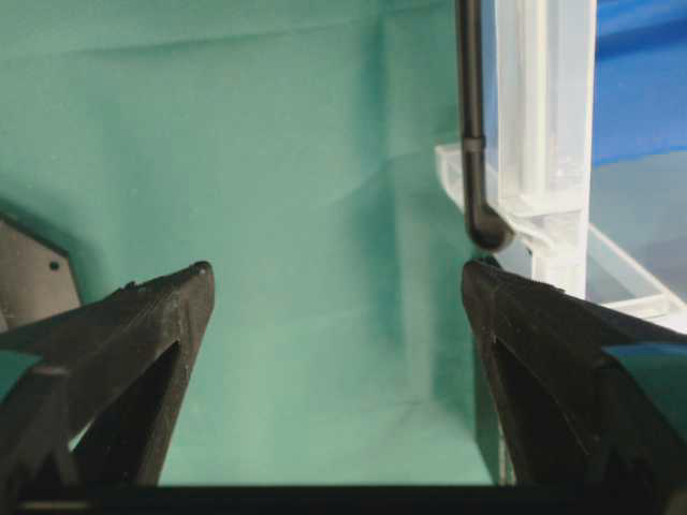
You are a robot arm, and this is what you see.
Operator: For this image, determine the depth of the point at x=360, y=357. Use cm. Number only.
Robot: 41.6
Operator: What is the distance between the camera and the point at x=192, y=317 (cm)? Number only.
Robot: 15.0
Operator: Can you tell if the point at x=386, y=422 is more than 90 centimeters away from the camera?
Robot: no
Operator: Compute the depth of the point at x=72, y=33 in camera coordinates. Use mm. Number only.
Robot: 322
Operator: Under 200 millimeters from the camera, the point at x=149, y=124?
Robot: no
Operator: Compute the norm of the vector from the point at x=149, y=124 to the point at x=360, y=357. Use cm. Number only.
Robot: 18.3
